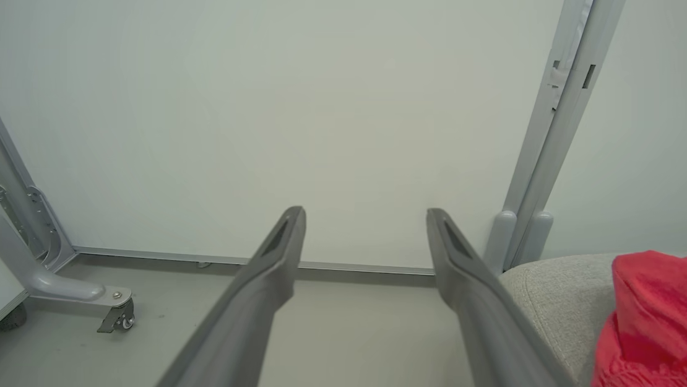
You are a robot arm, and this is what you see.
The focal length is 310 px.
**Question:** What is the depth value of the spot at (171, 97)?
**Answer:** It's about 46.4 centimeters away.

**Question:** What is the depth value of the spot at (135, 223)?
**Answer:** It's about 60.1 centimeters away.

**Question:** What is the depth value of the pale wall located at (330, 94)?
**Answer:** It's about 44.5 centimeters away.

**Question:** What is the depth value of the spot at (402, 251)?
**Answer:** It's about 58.0 centimeters away.

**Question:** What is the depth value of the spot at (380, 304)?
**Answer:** It's about 60.7 centimeters away.

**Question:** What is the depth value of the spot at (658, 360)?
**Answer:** It's about 15.2 centimeters away.

